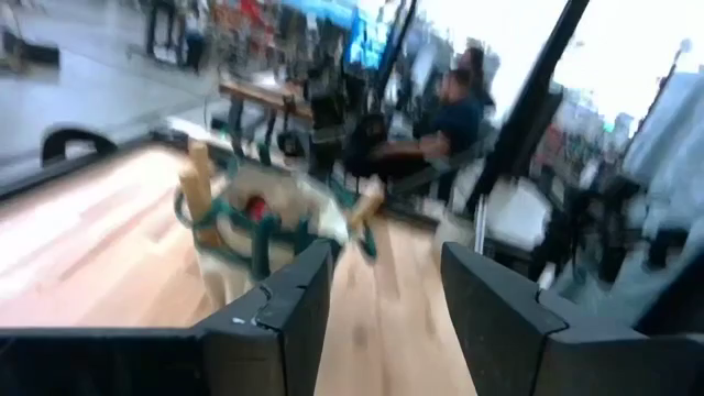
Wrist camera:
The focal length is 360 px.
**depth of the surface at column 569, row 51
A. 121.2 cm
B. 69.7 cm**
B

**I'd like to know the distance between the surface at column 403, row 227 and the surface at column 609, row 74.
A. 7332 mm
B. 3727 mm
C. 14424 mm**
B

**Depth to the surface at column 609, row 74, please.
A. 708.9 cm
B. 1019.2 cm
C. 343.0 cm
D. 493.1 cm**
C

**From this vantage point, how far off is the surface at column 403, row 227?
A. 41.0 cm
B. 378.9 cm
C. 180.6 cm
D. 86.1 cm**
D

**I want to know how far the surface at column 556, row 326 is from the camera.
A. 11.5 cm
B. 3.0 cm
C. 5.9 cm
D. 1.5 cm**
C

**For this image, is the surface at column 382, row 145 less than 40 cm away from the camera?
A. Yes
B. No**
B

